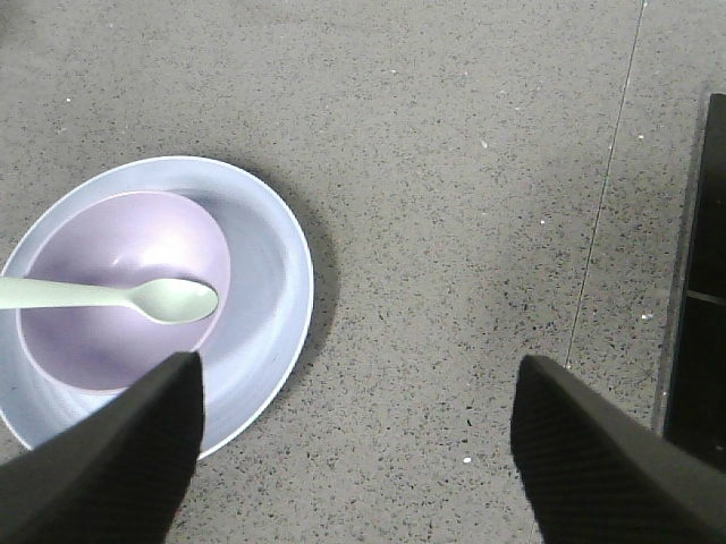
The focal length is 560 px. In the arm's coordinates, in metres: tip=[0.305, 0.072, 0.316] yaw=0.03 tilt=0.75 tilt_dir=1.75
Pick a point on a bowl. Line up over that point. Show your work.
Bowl: at (132, 238)
Where the gripper would land: (405, 447)
Error right in the picture ≈ -0.187 m
Error up in the picture ≈ 0.136 m
Picture right, in the arm's axes = (cos(yaw), sin(yaw)) = (cos(0.03), sin(0.03)) = (1.000, 0.030)
Picture up, in the arm's axes = (-sin(yaw), cos(yaw)) = (-0.030, 1.000)
Move = error right × picture right + error up × picture up = -0.187 × (1.000, 0.030) + 0.136 × (-0.030, 1.000) = (-0.191, 0.130) m
Target = tip + move = (0.305, 0.072) + (-0.191, 0.130) = (0.114, 0.202) m
Length of the move = √((-0.191)² + 0.130²) = 0.231 m
Lined up before the move (within 0.02 m)? 0.231 ≥ 0.02, so no
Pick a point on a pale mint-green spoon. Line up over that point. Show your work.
Pale mint-green spoon: at (170, 300)
Where the gripper would land: (405, 447)
Error right in the picture ≈ -0.154 m
Error up in the picture ≈ 0.091 m
Picture right, in the arm's axes = (cos(yaw), sin(yaw)) = (cos(0.03), sin(0.03)) = (1.000, 0.030)
Picture up, in the arm's axes = (-sin(yaw), cos(yaw)) = (-0.030, 1.000)
Move = error right × picture right + error up × picture up = -0.154 × (1.000, 0.030) + 0.091 × (-0.030, 1.000) = (-0.157, 0.086) m
Target = tip + move = (0.305, 0.072) + (-0.157, 0.086) = (0.148, 0.158) m
Length of the move = √((-0.157)² + 0.086²) = 0.179 m
Lined up before the move (within 0.02 m)? 0.179 ≥ 0.02, so no
